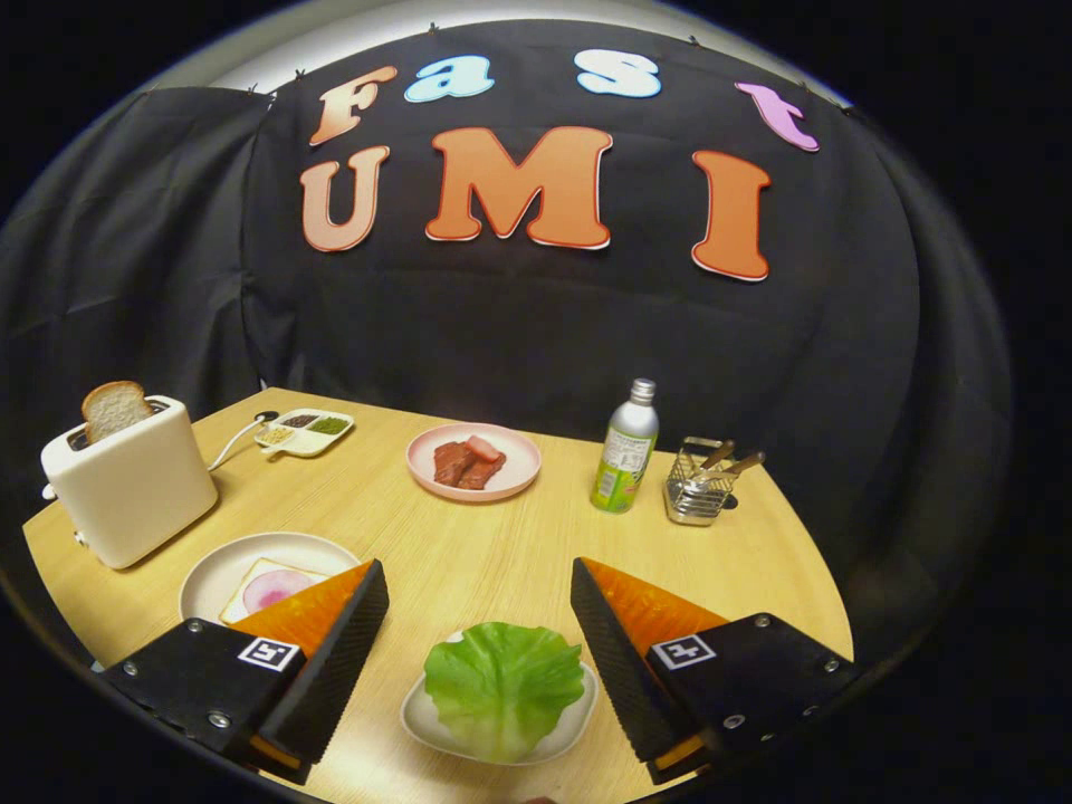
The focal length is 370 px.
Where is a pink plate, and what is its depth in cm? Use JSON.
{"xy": [509, 482], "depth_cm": 47.4}
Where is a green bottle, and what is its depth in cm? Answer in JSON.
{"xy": [625, 449], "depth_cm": 39.0}
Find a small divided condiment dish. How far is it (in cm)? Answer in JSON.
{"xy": [306, 431], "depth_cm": 58.0}
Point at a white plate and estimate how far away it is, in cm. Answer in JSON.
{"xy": [243, 558], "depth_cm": 28.8}
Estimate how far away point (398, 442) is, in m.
0.59
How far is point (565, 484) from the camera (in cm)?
48.6
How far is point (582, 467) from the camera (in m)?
0.53
